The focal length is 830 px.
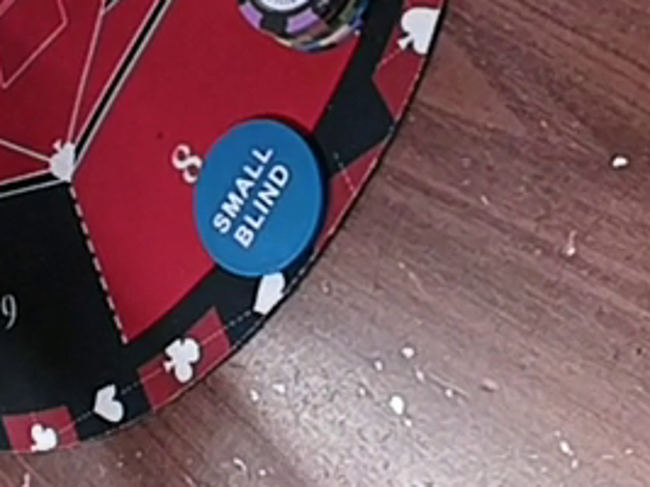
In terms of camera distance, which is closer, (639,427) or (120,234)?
(639,427)

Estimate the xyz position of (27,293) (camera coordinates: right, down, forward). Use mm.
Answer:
(-118, 22, 315)

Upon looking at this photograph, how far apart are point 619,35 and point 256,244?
4.82 inches

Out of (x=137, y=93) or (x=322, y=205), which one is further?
(x=137, y=93)

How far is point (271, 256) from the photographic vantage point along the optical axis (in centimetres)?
24.9

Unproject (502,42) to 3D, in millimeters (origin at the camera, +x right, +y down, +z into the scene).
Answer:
(49, -55, 219)

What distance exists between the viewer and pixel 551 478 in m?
0.208

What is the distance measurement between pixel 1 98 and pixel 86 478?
0.160 metres

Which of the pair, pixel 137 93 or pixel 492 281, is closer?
pixel 492 281

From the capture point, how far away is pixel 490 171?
220mm

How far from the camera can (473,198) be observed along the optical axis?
22.2 cm

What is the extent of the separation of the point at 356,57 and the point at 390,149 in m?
0.030

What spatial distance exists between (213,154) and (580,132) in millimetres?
117

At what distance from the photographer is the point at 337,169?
0.242 metres

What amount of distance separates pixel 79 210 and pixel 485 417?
16.8 centimetres

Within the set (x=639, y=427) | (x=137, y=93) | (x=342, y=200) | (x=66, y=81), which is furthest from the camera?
(x=66, y=81)

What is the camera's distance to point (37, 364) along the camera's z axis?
0.310 m

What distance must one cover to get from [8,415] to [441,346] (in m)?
0.192

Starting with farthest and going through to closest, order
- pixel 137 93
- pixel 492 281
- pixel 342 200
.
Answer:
pixel 137 93
pixel 342 200
pixel 492 281

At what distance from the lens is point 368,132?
0.237 m

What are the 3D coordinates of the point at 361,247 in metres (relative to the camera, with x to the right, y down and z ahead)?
(0.011, 0.001, 0.240)

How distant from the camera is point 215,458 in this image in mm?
266

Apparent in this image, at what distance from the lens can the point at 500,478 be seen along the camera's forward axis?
0.216 meters
